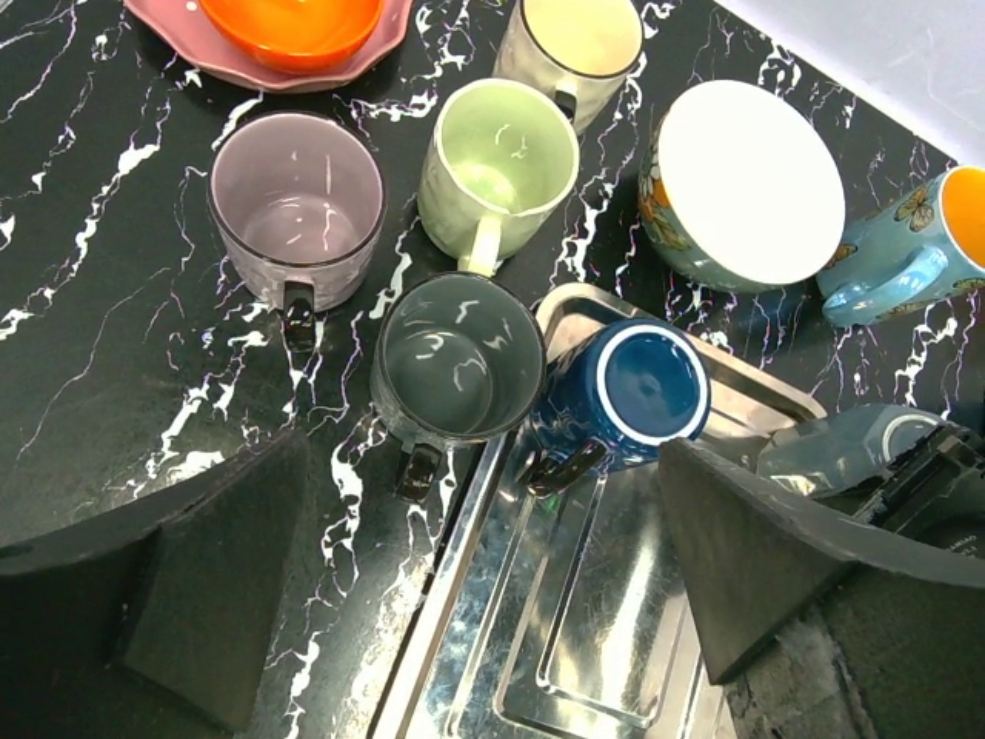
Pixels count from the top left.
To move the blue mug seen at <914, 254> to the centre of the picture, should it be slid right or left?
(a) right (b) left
b
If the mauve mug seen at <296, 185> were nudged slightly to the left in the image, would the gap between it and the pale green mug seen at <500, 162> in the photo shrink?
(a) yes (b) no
b
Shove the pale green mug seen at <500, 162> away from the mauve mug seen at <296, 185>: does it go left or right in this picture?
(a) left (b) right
b
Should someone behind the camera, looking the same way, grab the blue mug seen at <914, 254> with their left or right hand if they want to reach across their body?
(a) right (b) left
b
